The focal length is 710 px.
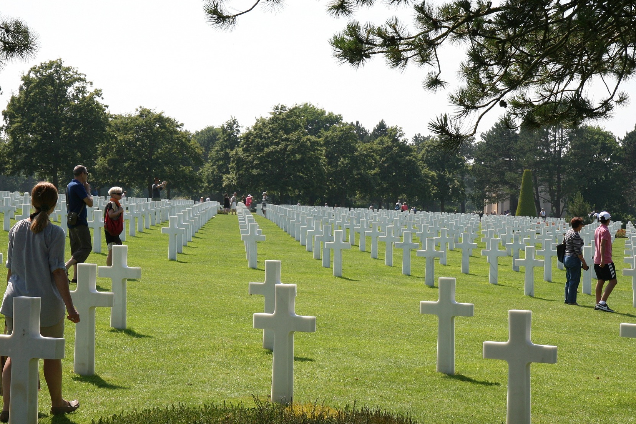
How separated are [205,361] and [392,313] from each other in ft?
15.1

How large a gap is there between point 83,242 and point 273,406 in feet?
20.1

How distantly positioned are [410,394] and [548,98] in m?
3.24

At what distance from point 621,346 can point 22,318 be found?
7697 mm

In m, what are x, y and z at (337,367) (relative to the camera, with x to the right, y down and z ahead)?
(0.19, 1.48, 6.79)

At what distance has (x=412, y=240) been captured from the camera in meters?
29.9

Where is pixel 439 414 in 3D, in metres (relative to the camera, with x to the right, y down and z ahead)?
(0.93, 1.55, 5.46)

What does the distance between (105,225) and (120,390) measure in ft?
23.3

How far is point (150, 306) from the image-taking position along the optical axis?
9.67m

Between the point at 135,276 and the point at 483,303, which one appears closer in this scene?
the point at 135,276

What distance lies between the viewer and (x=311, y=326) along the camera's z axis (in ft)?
17.4

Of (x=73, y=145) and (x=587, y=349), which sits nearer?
(x=587, y=349)

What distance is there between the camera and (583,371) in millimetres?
7369

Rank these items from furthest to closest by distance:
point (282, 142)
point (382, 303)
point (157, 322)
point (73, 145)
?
point (282, 142), point (73, 145), point (382, 303), point (157, 322)

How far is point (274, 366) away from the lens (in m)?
5.44

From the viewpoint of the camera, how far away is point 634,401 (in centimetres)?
612

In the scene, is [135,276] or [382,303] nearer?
[135,276]

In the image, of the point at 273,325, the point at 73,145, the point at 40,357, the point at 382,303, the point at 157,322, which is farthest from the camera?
the point at 73,145

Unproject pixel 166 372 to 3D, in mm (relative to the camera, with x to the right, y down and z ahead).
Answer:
(-1346, 1424, 6300)

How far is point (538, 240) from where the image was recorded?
25356 millimetres

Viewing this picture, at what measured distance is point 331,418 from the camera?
4.62 meters

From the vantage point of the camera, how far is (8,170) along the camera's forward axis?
5688cm

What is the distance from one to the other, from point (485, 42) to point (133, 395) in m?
4.48
